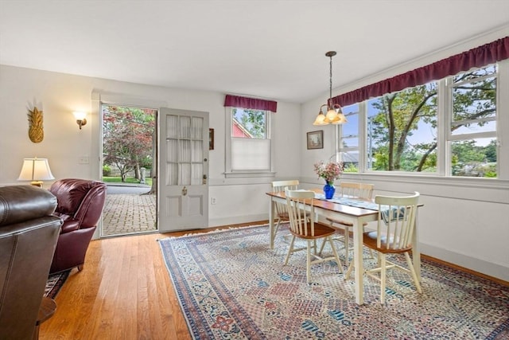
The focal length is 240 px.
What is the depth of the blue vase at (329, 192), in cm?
292.8
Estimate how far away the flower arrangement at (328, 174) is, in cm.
289.3
